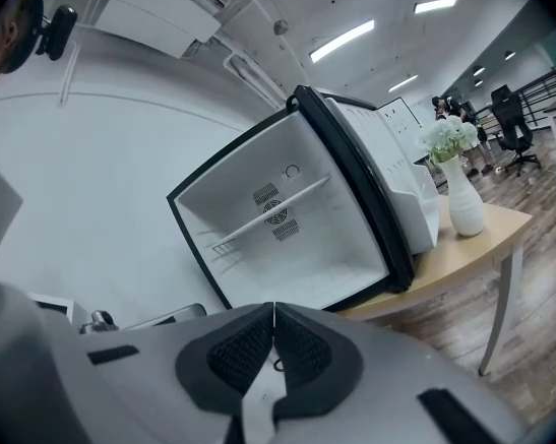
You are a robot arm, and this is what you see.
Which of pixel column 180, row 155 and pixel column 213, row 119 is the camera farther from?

Pixel column 213, row 119 is the farther one.

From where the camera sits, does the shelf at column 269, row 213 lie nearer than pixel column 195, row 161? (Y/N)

Y

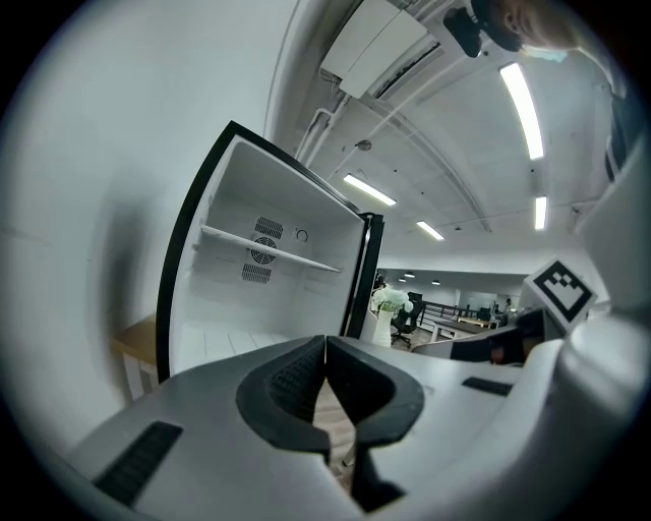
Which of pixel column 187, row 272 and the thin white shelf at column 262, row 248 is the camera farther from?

The thin white shelf at column 262, row 248 is the farther one.

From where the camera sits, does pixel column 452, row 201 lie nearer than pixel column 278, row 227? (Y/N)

N

